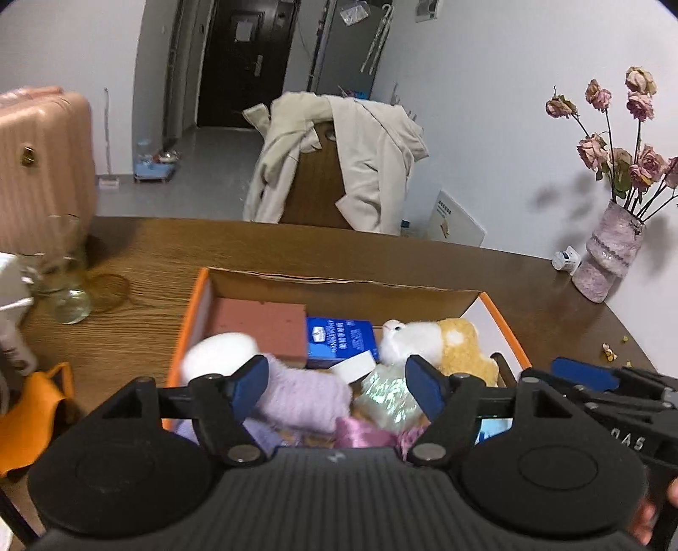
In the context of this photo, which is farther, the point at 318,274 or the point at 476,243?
the point at 476,243

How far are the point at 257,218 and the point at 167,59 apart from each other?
8.585 feet

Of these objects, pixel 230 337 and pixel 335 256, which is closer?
pixel 230 337

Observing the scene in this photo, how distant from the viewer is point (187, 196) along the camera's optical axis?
83.60 inches

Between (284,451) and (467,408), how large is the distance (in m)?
0.052

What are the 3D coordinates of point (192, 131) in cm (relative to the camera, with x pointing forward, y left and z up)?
(357.5, 194.3, 203.3)

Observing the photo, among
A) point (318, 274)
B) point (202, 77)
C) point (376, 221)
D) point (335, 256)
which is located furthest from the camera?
point (202, 77)

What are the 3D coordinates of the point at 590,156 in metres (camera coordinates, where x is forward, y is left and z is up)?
(0.451, -0.514, 0.258)

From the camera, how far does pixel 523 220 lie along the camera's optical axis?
0.949 metres

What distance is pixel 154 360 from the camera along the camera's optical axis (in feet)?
0.897

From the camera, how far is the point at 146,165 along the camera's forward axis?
7.099 feet

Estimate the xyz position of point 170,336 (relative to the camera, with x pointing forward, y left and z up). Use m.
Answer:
(0.301, 0.178, -0.056)

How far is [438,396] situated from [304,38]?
14.930 ft

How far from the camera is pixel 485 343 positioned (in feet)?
1.111

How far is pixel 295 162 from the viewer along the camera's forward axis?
0.931 m

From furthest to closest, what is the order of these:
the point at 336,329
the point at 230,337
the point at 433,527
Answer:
the point at 336,329, the point at 230,337, the point at 433,527

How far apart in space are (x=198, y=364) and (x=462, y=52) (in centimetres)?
172.8

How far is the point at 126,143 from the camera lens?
192.8cm

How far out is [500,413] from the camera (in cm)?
8.7

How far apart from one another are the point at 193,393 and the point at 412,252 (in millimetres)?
507

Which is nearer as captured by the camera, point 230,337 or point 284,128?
point 230,337

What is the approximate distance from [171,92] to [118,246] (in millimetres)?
3486

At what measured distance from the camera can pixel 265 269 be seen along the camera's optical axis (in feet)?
1.402
